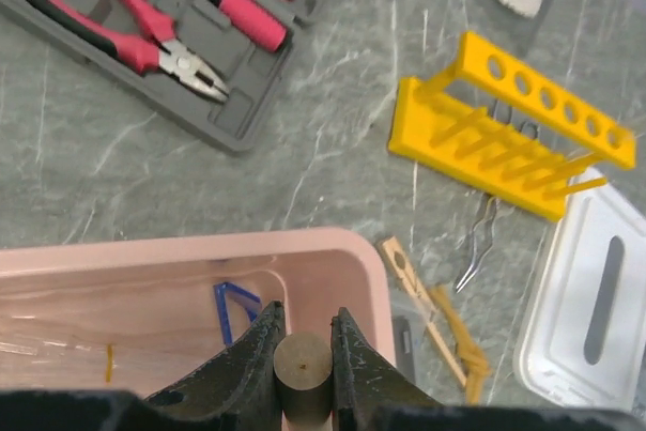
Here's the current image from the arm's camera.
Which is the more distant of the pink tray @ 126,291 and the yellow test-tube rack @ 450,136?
I'd go with the yellow test-tube rack.
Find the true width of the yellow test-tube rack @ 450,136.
12.0cm
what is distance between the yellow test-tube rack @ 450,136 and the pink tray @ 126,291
Close to 30.0cm.
